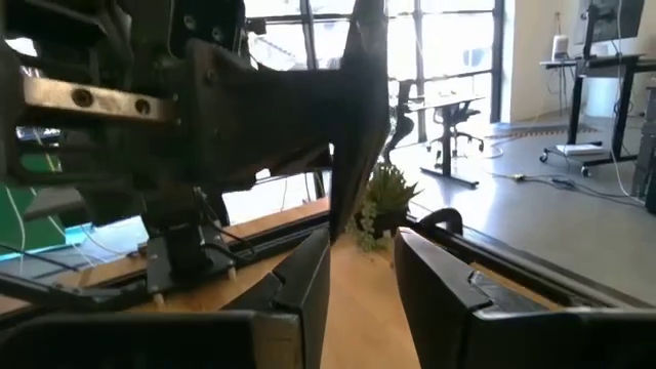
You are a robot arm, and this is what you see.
Depth-wise, of the surface at 524,31 and the surface at 312,39, the nearer is the surface at 312,39.
The depth of the surface at 464,259 is 0.50 meters.
The straight-line distance between the surface at 524,31 and the surface at 514,35 is 0.15 meters.
Of the surface at 514,35 and the surface at 609,21, the more distant from the viewpoint is the surface at 514,35.
Checking the surface at 574,54 against the surface at 493,269, the one with less depth is the surface at 493,269.
Going straight from the surface at 464,259 to the surface at 493,269 covers 0.04 meters.
